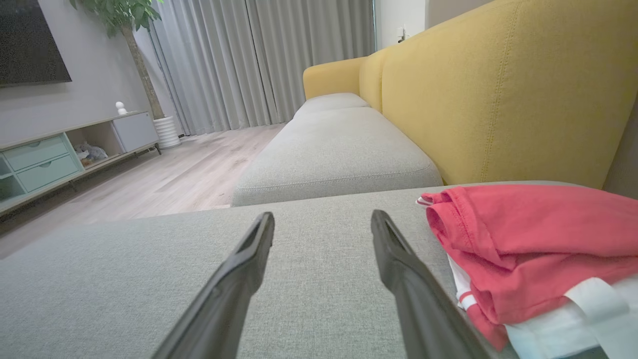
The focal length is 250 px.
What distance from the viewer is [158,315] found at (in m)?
0.230

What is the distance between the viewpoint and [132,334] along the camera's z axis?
0.216m

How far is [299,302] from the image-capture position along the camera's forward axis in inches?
8.66

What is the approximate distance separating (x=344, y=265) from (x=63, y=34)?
3349 mm

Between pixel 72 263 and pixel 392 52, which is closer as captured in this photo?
pixel 72 263

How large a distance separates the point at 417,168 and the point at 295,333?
1.662ft

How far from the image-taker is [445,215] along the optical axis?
0.706ft

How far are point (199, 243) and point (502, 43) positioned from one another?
609 millimetres

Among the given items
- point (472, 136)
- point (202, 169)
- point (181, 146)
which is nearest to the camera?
point (472, 136)

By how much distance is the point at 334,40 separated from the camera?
3.107 meters

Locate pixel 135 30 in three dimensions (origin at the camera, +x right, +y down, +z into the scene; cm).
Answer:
(-213.0, -195.9, 272.8)

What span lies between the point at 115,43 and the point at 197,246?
11.804 ft

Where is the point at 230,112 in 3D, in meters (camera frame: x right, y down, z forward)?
(-1.296, -1.268, 3.564)

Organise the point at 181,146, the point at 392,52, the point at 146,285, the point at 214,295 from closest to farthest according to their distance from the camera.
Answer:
the point at 214,295 → the point at 146,285 → the point at 392,52 → the point at 181,146

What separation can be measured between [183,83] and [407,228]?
4.069 meters

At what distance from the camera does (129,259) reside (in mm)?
324

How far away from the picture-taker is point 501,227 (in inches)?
8.01

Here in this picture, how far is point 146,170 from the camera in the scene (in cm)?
225.3

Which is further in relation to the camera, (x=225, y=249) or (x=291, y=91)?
(x=291, y=91)

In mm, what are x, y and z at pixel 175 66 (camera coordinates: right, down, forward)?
(-1976, -1827, 3314)

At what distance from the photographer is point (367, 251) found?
27.0 centimetres

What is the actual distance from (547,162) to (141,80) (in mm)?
3839
